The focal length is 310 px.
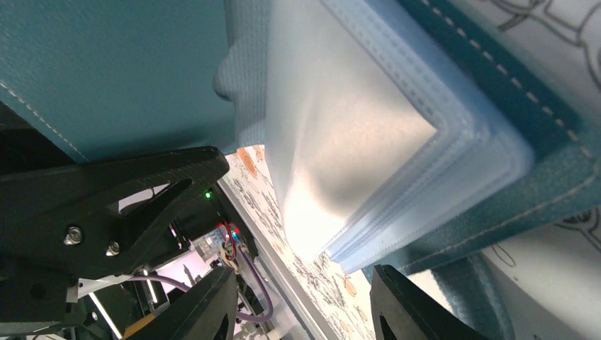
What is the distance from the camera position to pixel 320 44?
65 mm

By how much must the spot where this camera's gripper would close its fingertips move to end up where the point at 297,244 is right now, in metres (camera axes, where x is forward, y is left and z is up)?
(0.033, 0.004, 0.004)

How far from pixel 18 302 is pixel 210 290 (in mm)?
93

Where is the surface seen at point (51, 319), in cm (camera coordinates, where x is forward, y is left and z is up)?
(11.9, 9.9, -5.8)

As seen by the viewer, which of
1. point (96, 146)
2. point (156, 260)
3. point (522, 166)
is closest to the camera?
point (522, 166)

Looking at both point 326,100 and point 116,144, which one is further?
point 116,144

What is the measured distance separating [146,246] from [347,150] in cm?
11.4

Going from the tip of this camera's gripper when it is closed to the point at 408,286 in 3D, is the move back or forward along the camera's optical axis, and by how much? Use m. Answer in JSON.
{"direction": "back", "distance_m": 0.022}

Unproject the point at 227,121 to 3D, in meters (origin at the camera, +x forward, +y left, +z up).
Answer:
(0.120, 0.029, 0.020)

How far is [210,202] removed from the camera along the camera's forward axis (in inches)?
16.64

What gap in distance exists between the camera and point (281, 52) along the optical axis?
0.082 m

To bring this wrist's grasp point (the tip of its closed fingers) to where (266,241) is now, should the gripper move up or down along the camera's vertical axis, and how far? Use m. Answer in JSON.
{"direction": "down", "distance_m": 0.041}

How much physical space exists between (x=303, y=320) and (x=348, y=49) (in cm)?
33.8

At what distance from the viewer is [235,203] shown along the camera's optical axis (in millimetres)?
386

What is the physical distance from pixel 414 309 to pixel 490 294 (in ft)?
0.080

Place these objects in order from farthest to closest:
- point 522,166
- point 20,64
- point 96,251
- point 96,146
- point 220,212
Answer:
point 220,212, point 96,251, point 96,146, point 20,64, point 522,166

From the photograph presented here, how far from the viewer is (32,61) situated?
0.069 metres

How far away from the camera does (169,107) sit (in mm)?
99

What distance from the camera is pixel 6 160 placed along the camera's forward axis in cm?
11.0

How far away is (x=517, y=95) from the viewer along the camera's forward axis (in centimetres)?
4.8

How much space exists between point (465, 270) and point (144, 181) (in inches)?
4.21

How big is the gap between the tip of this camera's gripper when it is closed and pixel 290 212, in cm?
3.1

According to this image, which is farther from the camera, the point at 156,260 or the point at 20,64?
the point at 156,260

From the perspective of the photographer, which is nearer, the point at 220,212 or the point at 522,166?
the point at 522,166

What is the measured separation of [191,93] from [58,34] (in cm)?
3.7

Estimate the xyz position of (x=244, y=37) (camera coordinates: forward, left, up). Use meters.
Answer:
(0.088, 0.017, 0.039)

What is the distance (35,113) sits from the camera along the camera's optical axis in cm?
8.0
